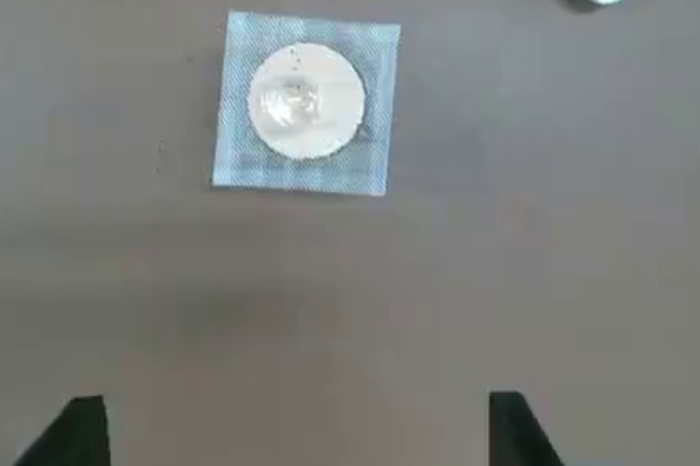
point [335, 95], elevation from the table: 13.2 centimetres
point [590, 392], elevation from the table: 0.0 centimetres
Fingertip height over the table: 44.5 centimetres
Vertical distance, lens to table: 59.7 centimetres
